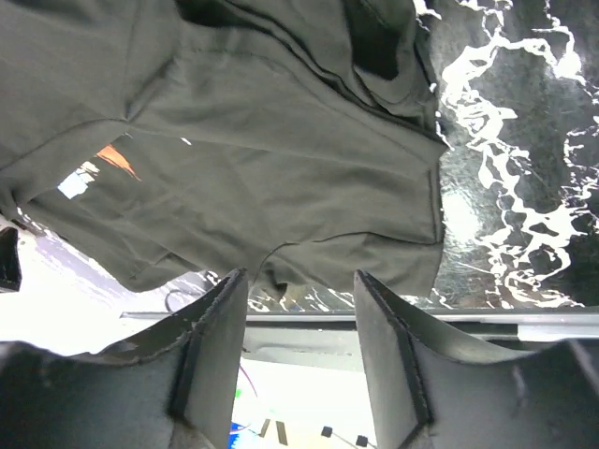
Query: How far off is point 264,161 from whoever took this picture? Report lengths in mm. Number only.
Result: 253
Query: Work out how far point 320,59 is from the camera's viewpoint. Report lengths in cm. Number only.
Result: 17.9
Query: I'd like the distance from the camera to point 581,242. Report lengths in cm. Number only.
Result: 22.3
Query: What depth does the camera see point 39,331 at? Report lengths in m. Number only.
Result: 0.754
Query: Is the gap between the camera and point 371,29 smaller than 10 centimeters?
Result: Nope
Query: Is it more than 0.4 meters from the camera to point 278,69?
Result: Nope
